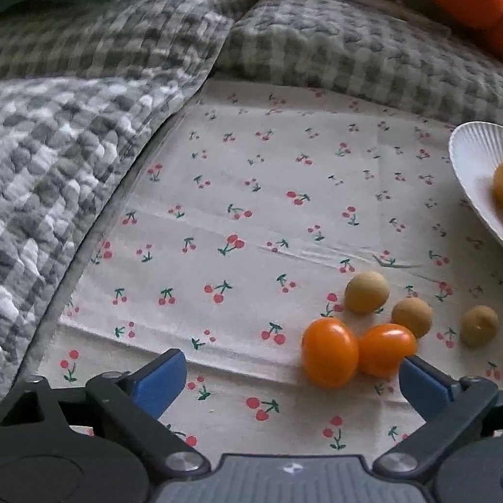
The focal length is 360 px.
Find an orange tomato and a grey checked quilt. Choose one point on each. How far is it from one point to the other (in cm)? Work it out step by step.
Orange tomato: at (328, 344), depth ≈ 18.4 cm
Grey checked quilt: at (19, 157), depth ≈ 17.9 cm
Gap in the image plane ≈ 22.6 cm
Depth gap = 18.4 − 17.9 = 0.5 cm
Straight-line distance = √(gap in the image plane² + depth gap²) = √(22.6² + 0.5²) = 22.6 cm
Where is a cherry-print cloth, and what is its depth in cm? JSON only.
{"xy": [274, 192], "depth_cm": 27.2}
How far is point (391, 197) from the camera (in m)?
0.29
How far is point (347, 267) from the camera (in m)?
0.25
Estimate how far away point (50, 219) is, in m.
0.18
